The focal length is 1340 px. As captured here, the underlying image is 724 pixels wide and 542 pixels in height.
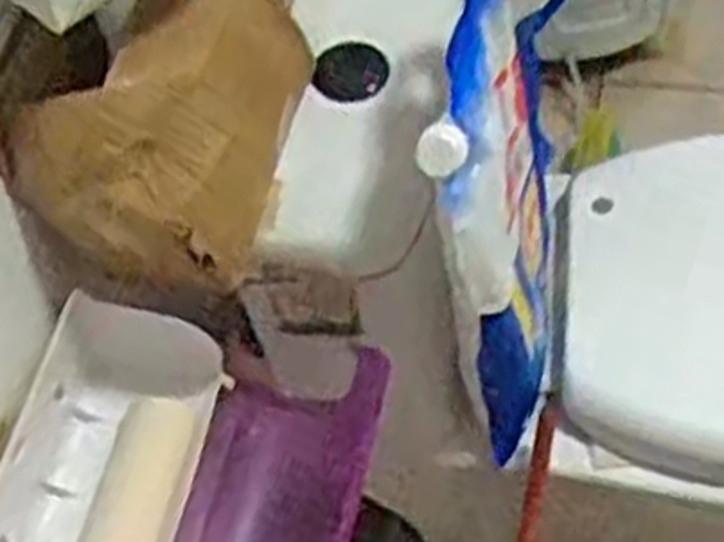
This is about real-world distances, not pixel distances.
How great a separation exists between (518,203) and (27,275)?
0.364 metres

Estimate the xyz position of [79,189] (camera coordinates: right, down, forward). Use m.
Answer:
(-0.170, -0.050, 0.835)

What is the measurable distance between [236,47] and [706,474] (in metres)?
0.532

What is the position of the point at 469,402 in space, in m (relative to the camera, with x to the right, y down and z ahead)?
(0.086, 0.105, 1.065)

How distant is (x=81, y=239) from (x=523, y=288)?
1.161ft

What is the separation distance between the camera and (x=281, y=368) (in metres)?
0.971

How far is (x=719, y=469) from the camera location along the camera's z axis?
109.0 centimetres

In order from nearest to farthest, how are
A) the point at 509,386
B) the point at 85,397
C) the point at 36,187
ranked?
the point at 36,187 → the point at 85,397 → the point at 509,386

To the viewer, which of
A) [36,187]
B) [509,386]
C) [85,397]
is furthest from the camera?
[509,386]

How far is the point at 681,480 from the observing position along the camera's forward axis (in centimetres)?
110.1

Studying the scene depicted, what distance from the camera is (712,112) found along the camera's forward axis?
178.1 centimetres

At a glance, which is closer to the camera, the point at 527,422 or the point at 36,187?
the point at 36,187

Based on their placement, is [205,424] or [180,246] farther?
[205,424]

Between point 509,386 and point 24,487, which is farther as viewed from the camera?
point 509,386

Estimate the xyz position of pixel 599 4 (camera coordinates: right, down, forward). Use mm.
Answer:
(282, -318, 1579)

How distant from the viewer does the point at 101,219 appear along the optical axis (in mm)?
855

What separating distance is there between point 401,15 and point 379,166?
133 millimetres

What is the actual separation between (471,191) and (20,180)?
27.5 centimetres

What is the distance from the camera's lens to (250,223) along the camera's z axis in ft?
2.980

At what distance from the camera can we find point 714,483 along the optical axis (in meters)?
1.097

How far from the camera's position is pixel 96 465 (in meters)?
0.957

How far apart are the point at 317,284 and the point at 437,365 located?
13.5 centimetres

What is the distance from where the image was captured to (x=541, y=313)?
3.587 feet
